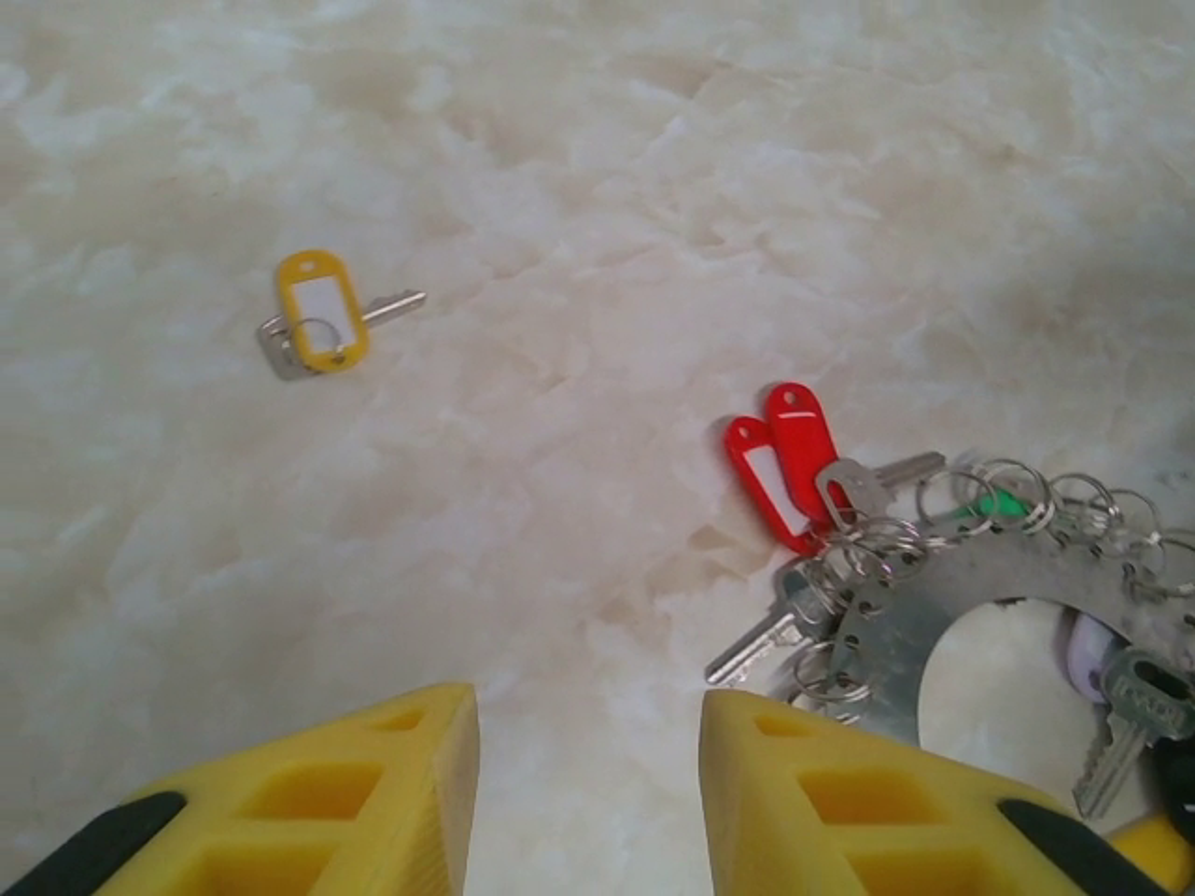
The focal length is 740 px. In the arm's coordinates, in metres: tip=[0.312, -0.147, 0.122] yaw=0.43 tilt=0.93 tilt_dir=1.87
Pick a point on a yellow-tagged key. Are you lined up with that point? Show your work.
Yellow-tagged key: pixel (320, 314)
Spot straight below the gripper: (519, 770)
Gap right in the picture: about -0.071 m
Gap up in the picture: about 0.131 m
Picture right, in the arm's axes = (cos(yaw), sin(yaw)) = (cos(0.43), sin(0.43)) = (0.909, 0.417)
Picture up, in the arm's axes = (-sin(yaw), cos(yaw)) = (-0.417, 0.909)
Move = gap right * picture right + gap up * picture up = -0.071 * (0.909, 0.417) + 0.131 * (-0.417, 0.909) = (-0.119, 0.089) m
Goal = tip + move = (0.312, -0.147) + (-0.119, 0.089) = (0.193, -0.058) m
Distance to move = sqrt((-0.119)^2 + 0.089^2) = 0.149 m
Lined up (within 0.02 m)? 0.149 >= 0.02, so no
